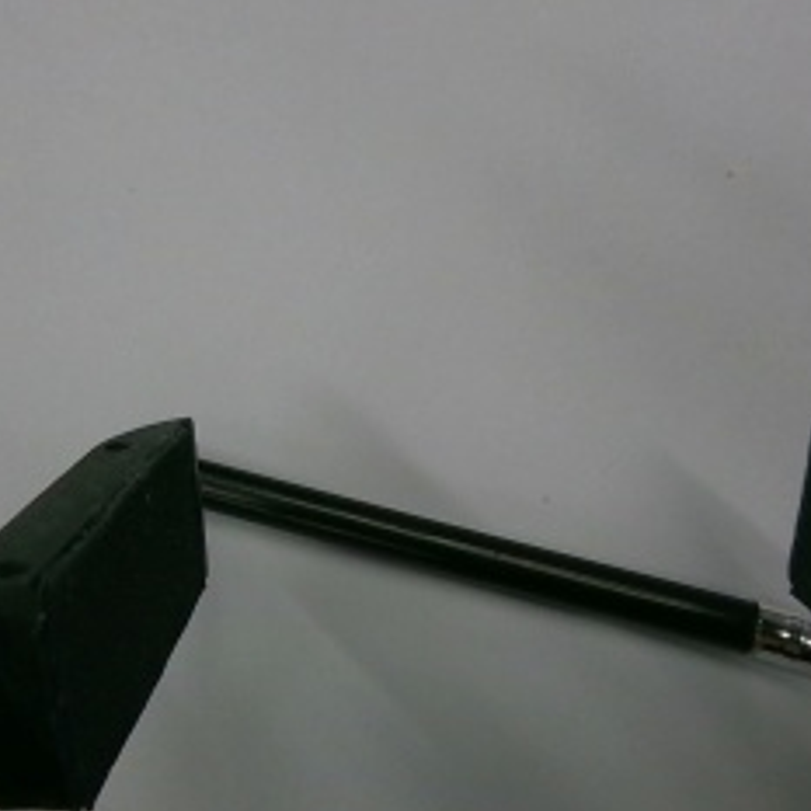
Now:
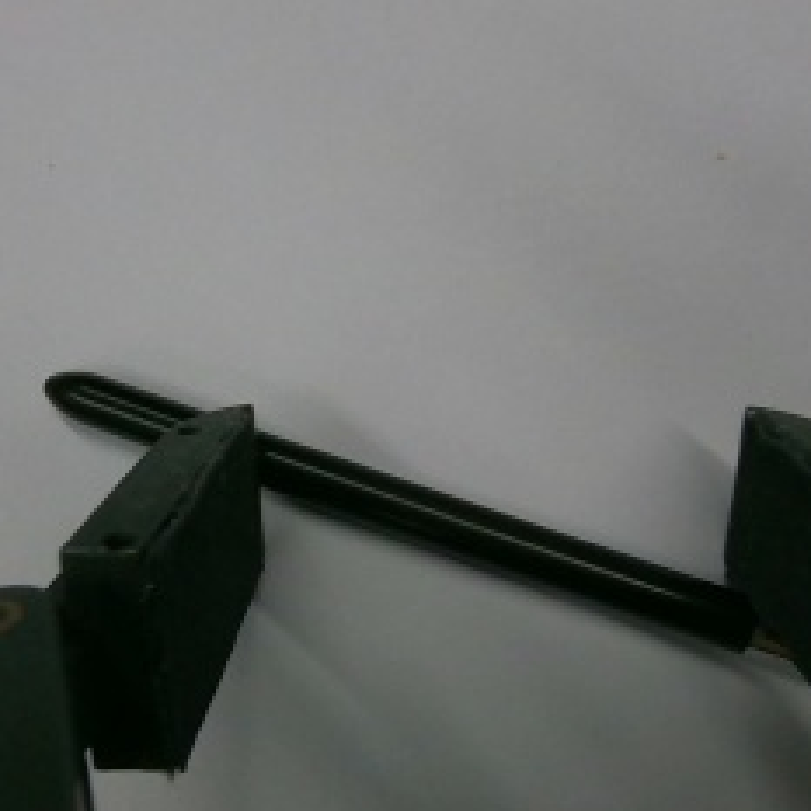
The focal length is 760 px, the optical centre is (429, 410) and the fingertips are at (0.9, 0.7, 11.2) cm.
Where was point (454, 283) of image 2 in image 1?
[472, 297]
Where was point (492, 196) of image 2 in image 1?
[508, 214]
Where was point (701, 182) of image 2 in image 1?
[711, 198]
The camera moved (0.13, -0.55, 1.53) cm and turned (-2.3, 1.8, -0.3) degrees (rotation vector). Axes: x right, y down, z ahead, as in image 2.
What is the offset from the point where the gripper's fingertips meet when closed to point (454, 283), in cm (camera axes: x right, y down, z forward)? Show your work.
In image 1: (472, 297)
Lens distortion: small
Without the rotation = (472, 297) rotated by (2.3, -1.8, 0.3) degrees = (449, 266)
Parallax in y = 266 - 283 = -17 px
Pixels from centre = 266 - 410 = -144 px
Depth = (focal length * move down - pixels from centre * move ahead) / parallax = (760 * (-0.55) - (-144) * 1.53) / (-17) = (-418 - (-220.32)) / (-17) = -197.68 / (-17) = 11.6 cm
Right of the camera = (x - centre x) * depth / focal length = (454 - 429) * 11.6 / 760 = 0.4 cm
Down from the camera = (y - centre y) * depth / focal length = (283 - 410) * 11.6 / 760 = -1.9 cm
From the fingertips = (right, down, depth) - fingertips = (0.4, -1.9, 11.6) - (0.9, 0.7, 11.2) = (-0.5, -2.6, 0.4) cm
Between the fingers? no
